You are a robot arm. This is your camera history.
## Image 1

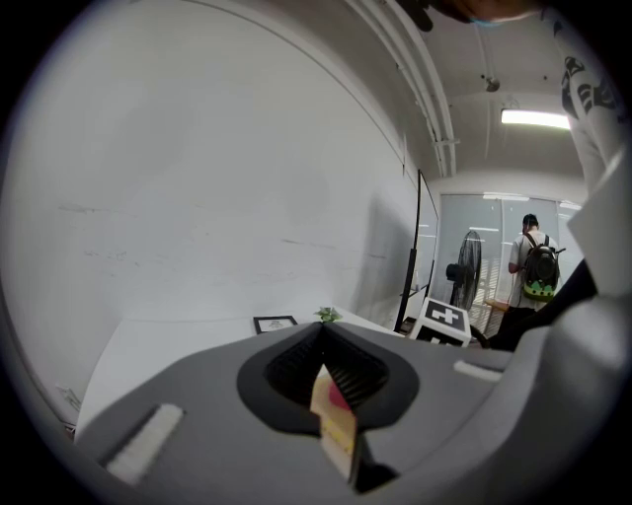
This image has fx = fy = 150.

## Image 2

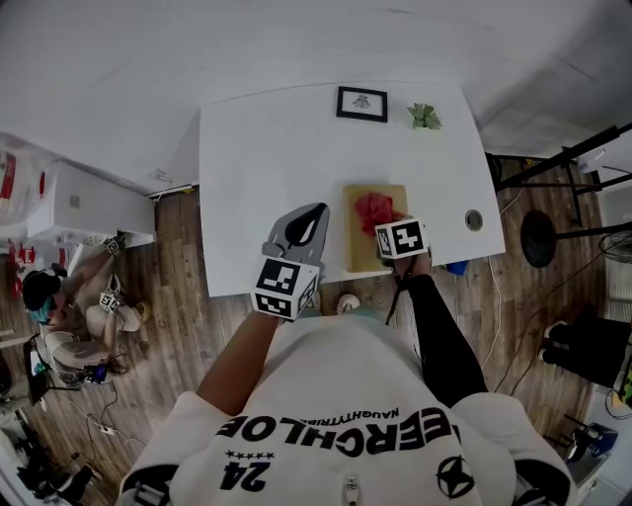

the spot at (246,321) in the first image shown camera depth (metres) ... 0.459
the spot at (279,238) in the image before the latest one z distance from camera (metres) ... 0.558
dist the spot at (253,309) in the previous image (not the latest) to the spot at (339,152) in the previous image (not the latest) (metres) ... 0.862
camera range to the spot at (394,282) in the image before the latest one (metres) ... 1.459
